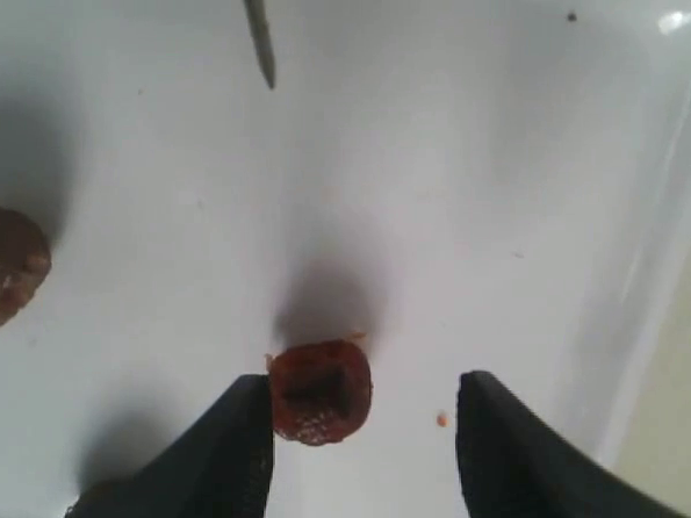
**Question:** What left/right and up/down correction puts the tray at <512, 173> dead ahead of the jaws? I need it in centimetres.
**Answer:** right 3.8 cm / up 4.2 cm

**Question:** How far forward along the gripper's pointing direction does the tray at <512, 173> sit relative to the gripper's fingertips? I need it in centimetres.
**Answer:** 4.3 cm

